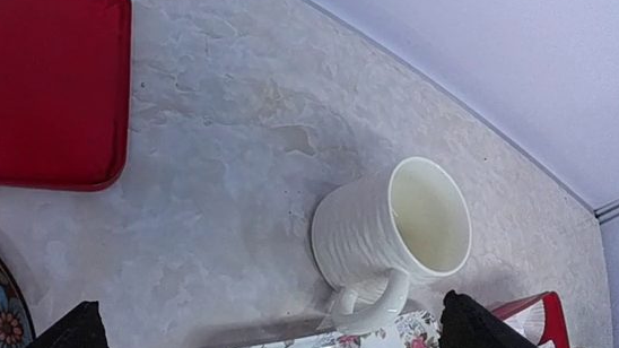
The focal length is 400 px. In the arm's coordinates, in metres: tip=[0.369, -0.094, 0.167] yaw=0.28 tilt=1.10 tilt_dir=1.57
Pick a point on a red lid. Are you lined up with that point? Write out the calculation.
Red lid: pixel (14, 77)
Where the gripper would land if lowered straight down: (148, 340)
Gap right in the image ≈ -0.123 m
Gap up in the image ≈ 0.157 m
Image right, in the arm's axes = (cos(yaw), sin(yaw)) = (cos(0.28), sin(0.28)) = (0.961, 0.276)
Image up, in the arm's axes = (-sin(yaw), cos(yaw)) = (-0.276, 0.961)
Move = gap right * image right + gap up * image up = -0.123 * (0.961, 0.276) + 0.157 * (-0.276, 0.961) = (-0.162, 0.117) m
New position = tip + move = (0.369, -0.094) + (-0.162, 0.117) = (0.207, 0.023) m
Length of the move = sqrt((-0.162)^2 + 0.117^2) = 0.200 m
Lined up (within 0.02 m)? 0.200 >= 0.02, so no
